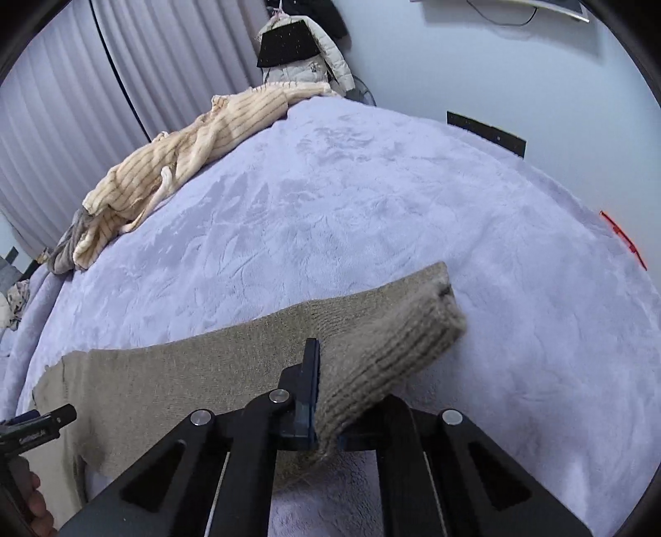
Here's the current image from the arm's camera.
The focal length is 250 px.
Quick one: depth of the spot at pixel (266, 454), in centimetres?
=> Maybe 5.4 cm.
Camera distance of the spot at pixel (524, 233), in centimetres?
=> 13.6 cm.
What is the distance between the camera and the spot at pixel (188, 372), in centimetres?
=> Somewhere near 16.0 cm.
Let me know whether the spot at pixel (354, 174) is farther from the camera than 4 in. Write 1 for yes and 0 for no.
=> 1
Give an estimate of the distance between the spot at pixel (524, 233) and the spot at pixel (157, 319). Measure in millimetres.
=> Estimated: 323 mm.
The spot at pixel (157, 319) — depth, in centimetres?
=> 21.1 cm, roughly.
